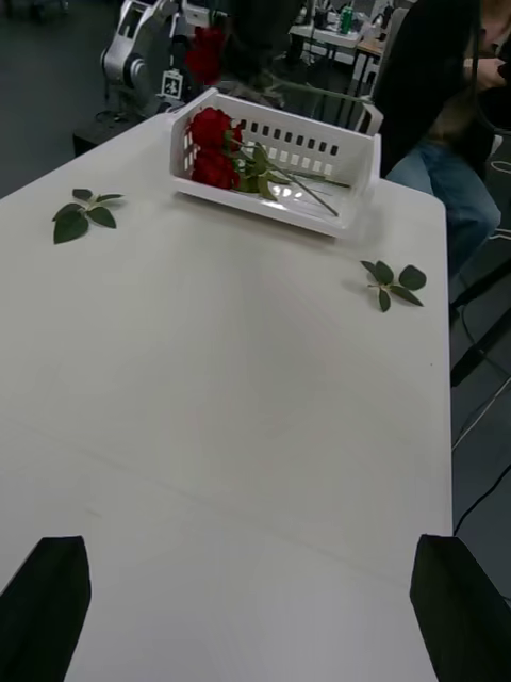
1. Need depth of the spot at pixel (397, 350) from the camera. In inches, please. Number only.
22.8
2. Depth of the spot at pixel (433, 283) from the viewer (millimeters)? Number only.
714
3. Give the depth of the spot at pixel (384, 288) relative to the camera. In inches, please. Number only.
26.3
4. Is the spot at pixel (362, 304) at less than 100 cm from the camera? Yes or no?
yes
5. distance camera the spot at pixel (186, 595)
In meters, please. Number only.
0.331
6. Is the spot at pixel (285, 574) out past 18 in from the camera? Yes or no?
no
